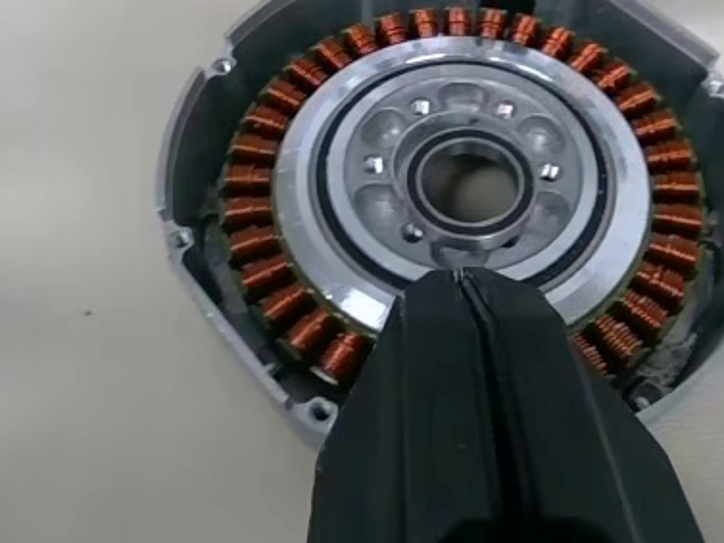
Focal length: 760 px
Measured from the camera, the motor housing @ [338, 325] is 11.3 cm away.
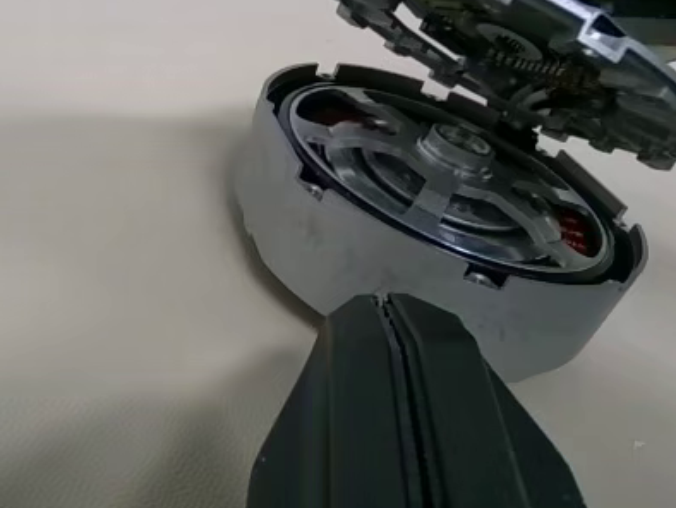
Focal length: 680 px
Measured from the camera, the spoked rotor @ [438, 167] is 14.0 cm away.
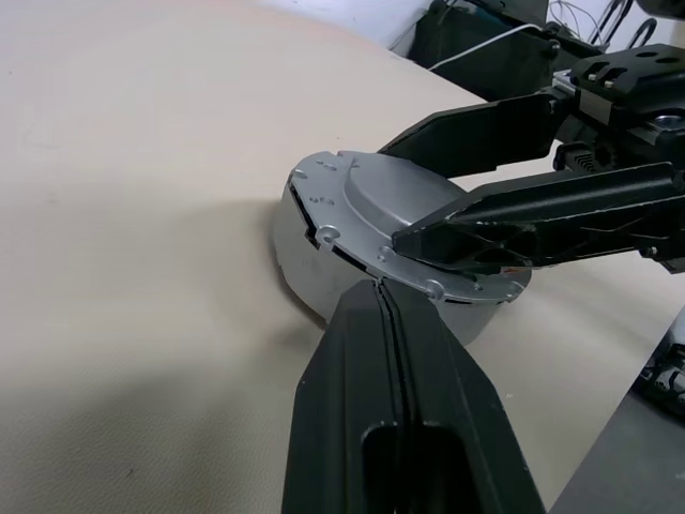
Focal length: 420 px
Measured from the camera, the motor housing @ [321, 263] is 12.9 cm away.
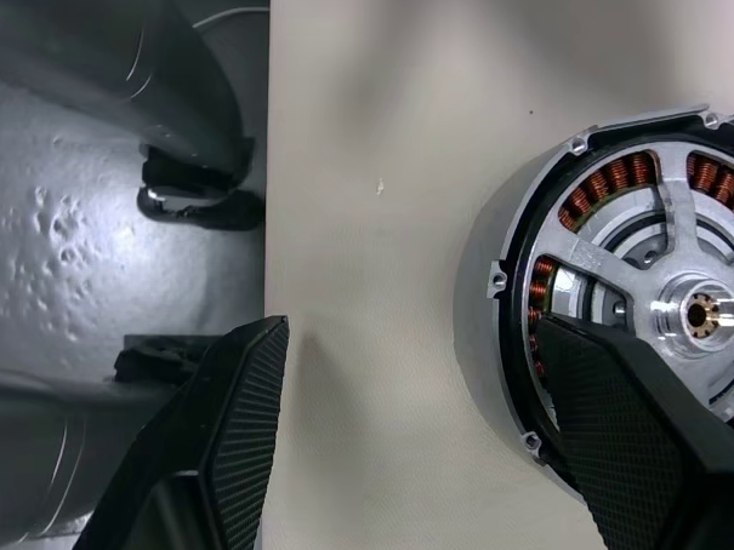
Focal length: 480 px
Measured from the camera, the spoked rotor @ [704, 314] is 10.0 cm away.
